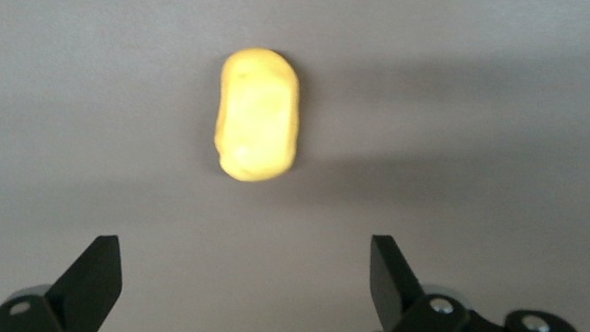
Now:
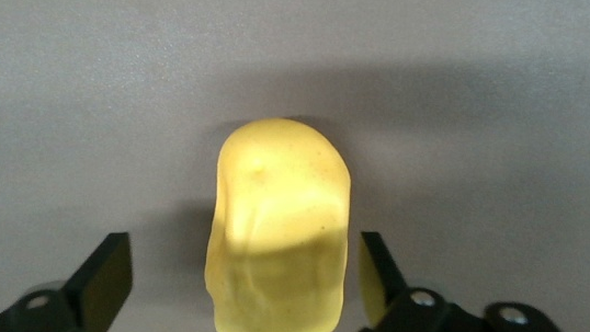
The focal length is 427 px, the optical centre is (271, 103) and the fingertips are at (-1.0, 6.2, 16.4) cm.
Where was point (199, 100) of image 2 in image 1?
[207, 41]
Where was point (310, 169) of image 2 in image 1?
[271, 71]
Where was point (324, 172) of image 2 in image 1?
[279, 74]
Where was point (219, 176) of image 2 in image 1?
[222, 82]
